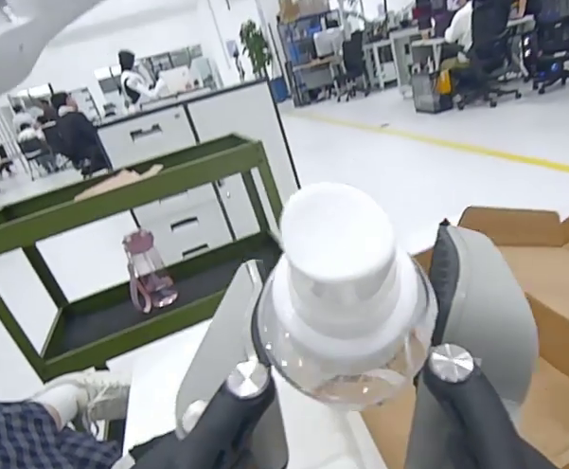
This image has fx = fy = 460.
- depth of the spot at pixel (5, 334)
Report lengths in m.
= 2.55
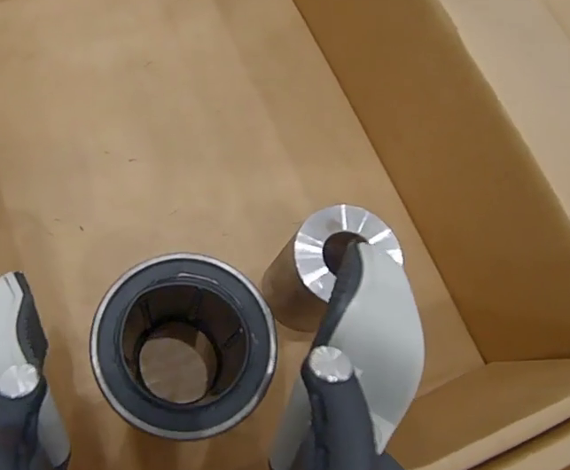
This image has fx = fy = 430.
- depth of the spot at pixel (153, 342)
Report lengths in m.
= 0.17
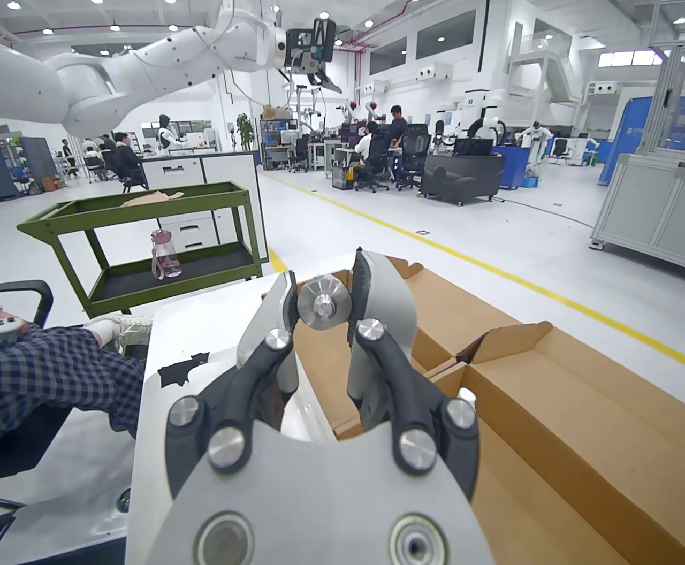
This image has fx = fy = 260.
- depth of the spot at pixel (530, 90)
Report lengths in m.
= 4.98
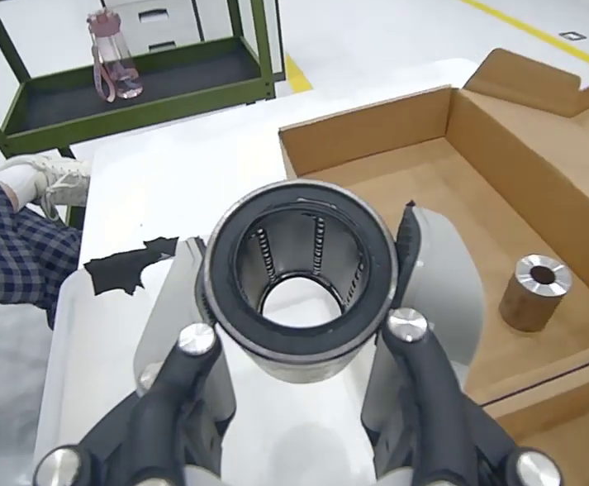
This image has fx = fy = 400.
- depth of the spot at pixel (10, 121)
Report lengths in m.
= 0.96
